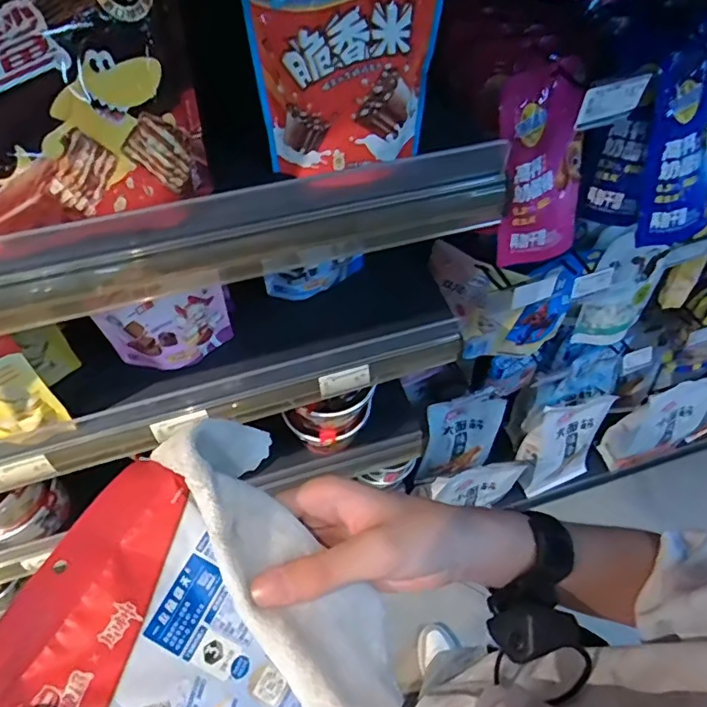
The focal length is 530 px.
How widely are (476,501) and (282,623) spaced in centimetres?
110.8

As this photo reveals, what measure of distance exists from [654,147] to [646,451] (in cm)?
111.1

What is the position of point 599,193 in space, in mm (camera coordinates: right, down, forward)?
(302, -195, 645)

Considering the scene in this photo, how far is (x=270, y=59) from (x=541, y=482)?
4.288ft

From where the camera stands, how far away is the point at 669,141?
22.38 inches

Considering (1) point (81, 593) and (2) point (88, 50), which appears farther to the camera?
(2) point (88, 50)

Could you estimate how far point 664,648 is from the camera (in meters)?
0.35

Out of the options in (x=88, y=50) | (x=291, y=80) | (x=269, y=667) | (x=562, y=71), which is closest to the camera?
(x=269, y=667)

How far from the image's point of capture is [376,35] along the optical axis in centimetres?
38.2

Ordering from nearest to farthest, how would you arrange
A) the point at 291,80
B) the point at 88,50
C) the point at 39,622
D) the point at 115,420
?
the point at 39,622 → the point at 88,50 → the point at 291,80 → the point at 115,420

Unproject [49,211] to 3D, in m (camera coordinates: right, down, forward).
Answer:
(-0.219, -0.102, 0.386)

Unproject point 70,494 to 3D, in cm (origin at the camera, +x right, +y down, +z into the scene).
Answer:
(-46.9, 23.4, 87.5)

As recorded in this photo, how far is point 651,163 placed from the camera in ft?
1.93

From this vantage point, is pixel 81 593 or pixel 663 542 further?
pixel 663 542

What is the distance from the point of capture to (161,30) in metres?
0.36

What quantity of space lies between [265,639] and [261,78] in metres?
0.38

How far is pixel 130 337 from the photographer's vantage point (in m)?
0.60

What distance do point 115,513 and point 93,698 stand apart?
0.08 metres

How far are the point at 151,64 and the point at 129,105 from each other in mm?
31

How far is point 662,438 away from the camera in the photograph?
54.35 inches

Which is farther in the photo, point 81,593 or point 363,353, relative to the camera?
point 363,353

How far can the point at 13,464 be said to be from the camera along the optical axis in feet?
1.93

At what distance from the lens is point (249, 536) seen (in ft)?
0.91
